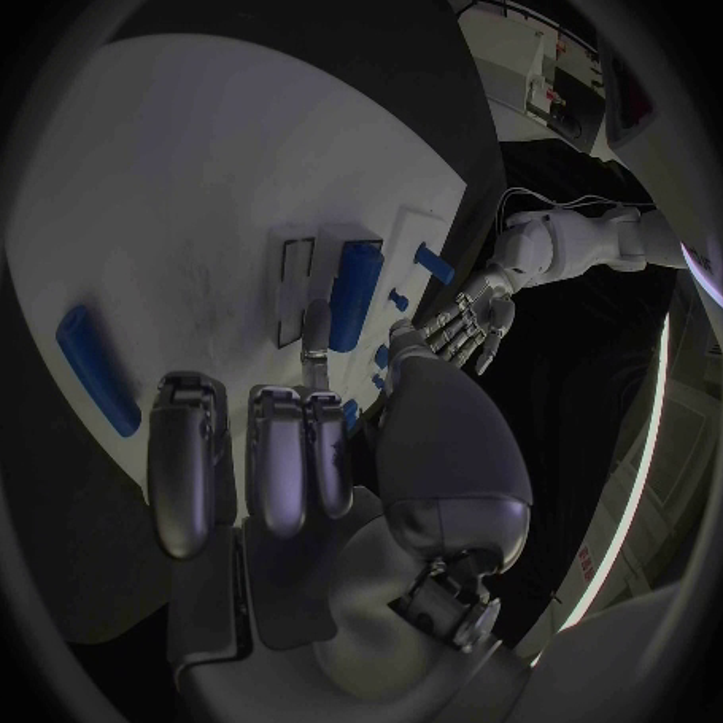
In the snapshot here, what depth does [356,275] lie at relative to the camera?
0.135 meters

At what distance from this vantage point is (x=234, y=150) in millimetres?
67

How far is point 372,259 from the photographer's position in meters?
0.134

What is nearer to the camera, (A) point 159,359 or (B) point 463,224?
(A) point 159,359

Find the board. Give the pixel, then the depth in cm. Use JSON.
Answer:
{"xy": [181, 207], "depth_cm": 6.3}

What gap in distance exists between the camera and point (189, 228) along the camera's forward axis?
2.80 inches

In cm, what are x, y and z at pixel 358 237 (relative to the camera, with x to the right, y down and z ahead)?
(-0.2, -7.0, 14.1)

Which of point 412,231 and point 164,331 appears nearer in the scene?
point 164,331

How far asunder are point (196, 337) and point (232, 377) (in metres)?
0.039

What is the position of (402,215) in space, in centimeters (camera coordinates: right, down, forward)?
(4.0, -11.2, 18.5)

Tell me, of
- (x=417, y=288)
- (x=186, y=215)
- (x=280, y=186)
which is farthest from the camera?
(x=417, y=288)

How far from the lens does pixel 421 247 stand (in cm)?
23.5

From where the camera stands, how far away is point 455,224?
329 mm

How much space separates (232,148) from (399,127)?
12.5cm

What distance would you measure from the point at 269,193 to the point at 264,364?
0.097 metres

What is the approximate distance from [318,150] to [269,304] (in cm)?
8.1

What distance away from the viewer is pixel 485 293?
33.2cm

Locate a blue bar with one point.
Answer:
(97, 371)

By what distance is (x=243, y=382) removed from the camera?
14.2 cm
